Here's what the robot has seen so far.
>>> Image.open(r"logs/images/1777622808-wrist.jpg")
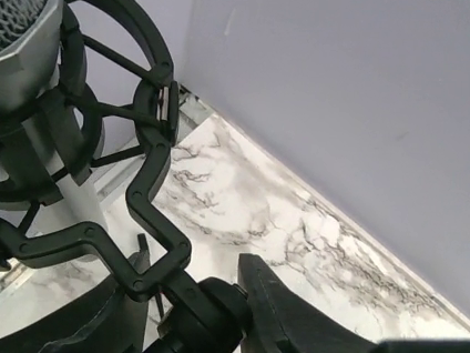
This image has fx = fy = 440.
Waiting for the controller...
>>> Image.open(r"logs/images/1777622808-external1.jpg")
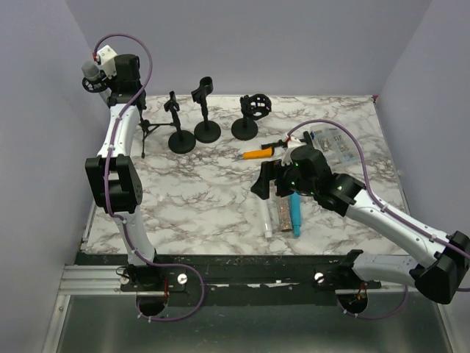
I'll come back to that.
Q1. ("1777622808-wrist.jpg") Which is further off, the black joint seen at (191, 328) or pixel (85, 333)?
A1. the black joint seen at (191, 328)

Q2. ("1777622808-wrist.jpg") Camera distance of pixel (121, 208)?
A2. roughly 0.406 m

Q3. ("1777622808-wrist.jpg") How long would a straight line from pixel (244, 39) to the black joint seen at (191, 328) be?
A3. roughly 0.326 m

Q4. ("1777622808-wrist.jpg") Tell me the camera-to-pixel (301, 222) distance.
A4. roughly 0.441 m

